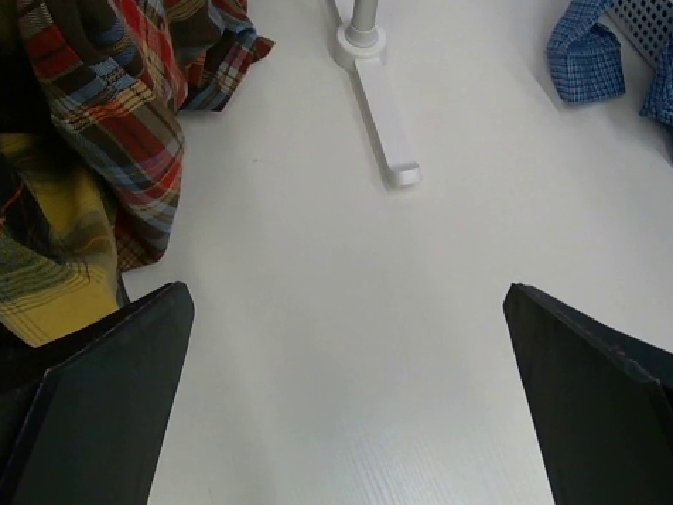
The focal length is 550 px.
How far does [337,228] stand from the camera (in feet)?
1.704

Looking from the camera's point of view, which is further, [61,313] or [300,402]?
[300,402]

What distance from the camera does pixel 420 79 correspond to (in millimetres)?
607

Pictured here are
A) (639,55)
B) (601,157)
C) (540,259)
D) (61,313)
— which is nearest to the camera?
(61,313)

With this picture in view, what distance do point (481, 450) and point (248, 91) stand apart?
0.414 metres

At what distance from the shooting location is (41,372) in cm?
8.7

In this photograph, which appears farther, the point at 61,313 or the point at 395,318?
the point at 395,318

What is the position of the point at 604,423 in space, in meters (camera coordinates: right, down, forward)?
(0.047, 0.030, 0.095)

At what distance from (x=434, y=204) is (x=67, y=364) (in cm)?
47.6

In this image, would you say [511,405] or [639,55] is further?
[639,55]

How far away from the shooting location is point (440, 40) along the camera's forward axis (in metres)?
0.637

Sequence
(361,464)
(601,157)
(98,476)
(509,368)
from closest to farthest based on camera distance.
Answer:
(98,476), (361,464), (509,368), (601,157)

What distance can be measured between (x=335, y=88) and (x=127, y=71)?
0.368 metres

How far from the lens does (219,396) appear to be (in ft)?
1.467

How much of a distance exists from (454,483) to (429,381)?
8.0 centimetres

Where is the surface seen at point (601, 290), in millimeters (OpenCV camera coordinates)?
(253, 36, 517)

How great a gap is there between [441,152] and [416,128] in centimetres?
3.9

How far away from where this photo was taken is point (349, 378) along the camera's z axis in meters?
0.462

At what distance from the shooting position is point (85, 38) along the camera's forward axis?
21.2 cm

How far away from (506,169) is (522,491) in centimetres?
30.6

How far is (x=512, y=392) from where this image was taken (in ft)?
1.538

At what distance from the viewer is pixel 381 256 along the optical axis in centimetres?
51.1

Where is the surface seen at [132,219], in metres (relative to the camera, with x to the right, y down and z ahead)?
(-0.140, -0.023, 0.381)
